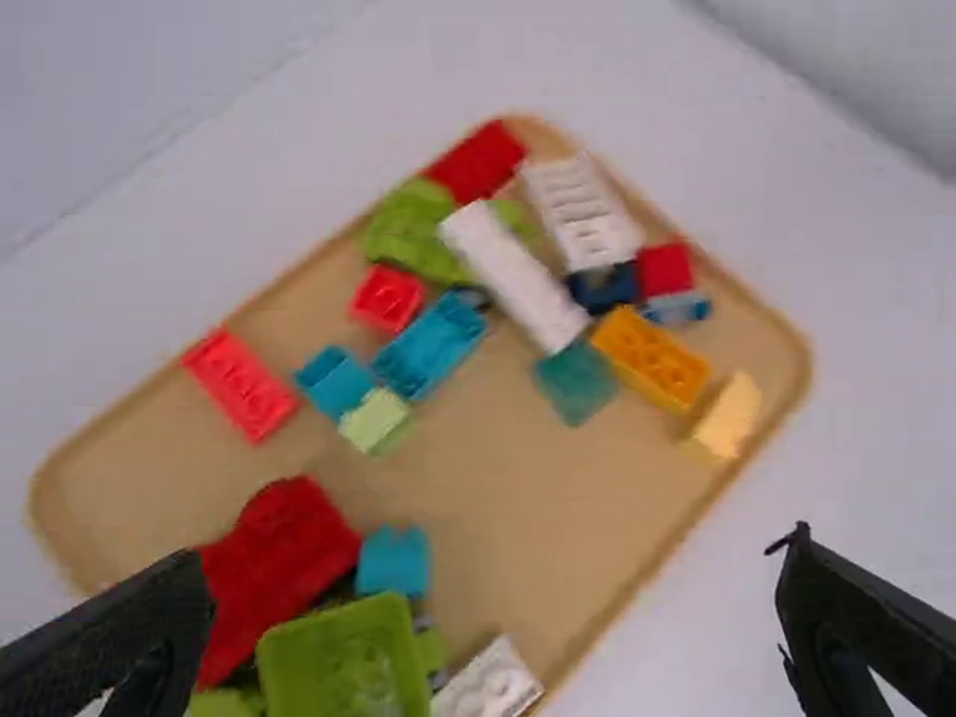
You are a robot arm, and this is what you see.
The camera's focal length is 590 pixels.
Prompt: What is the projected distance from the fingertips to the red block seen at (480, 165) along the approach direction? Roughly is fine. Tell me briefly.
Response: Approx. 32 centimetres.

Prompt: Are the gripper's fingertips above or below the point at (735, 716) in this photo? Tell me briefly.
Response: In the photo, the gripper's fingertips are above the point at (735, 716).

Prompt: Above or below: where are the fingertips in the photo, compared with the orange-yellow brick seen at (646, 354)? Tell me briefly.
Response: In the photo, the fingertips are below the orange-yellow brick seen at (646, 354).

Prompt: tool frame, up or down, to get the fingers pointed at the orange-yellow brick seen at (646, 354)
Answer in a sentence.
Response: It's down.

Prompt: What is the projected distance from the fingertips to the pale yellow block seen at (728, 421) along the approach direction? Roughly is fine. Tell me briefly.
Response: Approx. 19 centimetres.

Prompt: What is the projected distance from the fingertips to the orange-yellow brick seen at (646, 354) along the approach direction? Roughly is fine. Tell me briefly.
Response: Approx. 22 centimetres.

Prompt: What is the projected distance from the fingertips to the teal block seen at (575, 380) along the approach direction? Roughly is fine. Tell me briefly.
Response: Approx. 22 centimetres.

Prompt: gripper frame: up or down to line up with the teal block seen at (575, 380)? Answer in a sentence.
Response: Move the gripper down.

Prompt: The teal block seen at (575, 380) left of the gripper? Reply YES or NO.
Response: NO

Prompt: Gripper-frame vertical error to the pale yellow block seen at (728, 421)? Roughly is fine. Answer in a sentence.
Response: The gripper should go 9 centimetres down.

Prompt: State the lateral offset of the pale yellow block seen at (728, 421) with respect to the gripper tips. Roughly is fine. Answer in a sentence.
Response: It's 12 centimetres right.

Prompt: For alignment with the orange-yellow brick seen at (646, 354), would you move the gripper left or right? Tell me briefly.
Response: From what I can see, right.

